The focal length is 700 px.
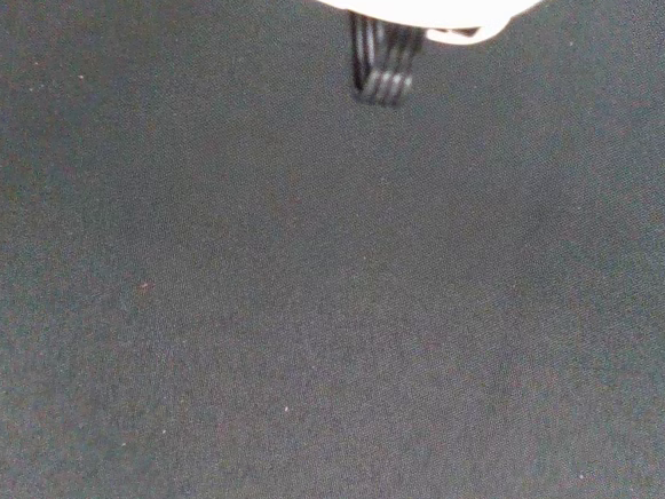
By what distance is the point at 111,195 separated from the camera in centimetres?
23.5

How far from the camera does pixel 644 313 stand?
0.794ft

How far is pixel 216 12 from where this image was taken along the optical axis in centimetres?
23.3

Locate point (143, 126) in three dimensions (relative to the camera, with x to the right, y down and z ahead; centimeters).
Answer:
(-6.3, -4.1, 23.4)

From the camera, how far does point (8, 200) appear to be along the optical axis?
0.234 m

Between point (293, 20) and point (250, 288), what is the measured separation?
0.091 metres

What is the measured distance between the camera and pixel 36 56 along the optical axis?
0.763 ft

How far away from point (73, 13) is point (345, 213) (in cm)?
11.0

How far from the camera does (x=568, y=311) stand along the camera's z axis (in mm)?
241

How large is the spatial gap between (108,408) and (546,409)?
0.150 metres

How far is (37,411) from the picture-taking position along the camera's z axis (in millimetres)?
237

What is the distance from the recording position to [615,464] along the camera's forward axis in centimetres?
24.4

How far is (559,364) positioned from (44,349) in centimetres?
17.5

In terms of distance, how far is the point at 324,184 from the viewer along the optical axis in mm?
237

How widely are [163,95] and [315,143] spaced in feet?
0.172

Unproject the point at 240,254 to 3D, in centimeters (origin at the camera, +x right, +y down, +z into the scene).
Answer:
(-3.1, 0.2, 23.7)

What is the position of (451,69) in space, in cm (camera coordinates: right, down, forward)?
(4.0, -6.1, 23.6)

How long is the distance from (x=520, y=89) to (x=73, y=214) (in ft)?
0.509
